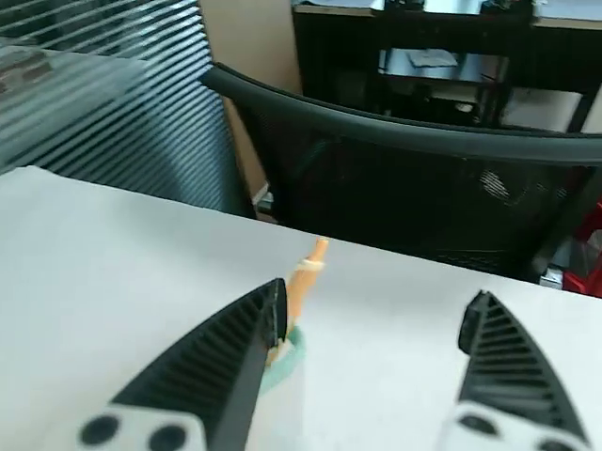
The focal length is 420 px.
Question: Please report the distance between the lens and point (367, 370). Reply in plain English.
Answer: From the lens, point (367, 370) is about 403 millimeters away.

Question: Please report the distance between the lens and point (373, 314). Reply in plain English.
Answer: From the lens, point (373, 314) is about 444 millimeters away.

Question: Please report the distance between the lens and point (38, 133). Reply in plain English.
Answer: From the lens, point (38, 133) is about 753 millimeters away.

Question: Please report the distance between the lens and point (569, 352). Reply in plain English.
Answer: From the lens, point (569, 352) is about 418 millimeters away.

Question: Please report the distance between the lens and point (109, 20). Reply in plain English.
Answer: From the lens, point (109, 20) is about 833 millimeters away.

